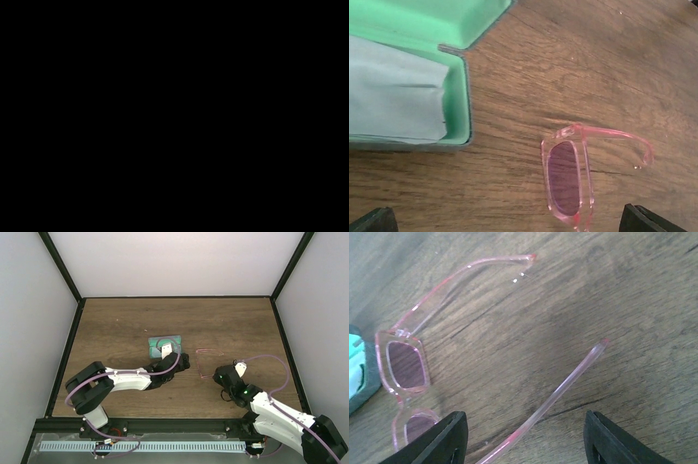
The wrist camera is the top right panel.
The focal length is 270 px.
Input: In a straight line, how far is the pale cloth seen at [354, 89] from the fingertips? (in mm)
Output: 117 mm
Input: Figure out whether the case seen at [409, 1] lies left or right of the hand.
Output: Left
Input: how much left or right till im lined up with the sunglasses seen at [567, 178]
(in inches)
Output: 1.9 in to the right
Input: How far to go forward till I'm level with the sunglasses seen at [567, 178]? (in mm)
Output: 109 mm
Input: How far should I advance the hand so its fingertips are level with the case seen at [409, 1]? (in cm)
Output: 9.5 cm
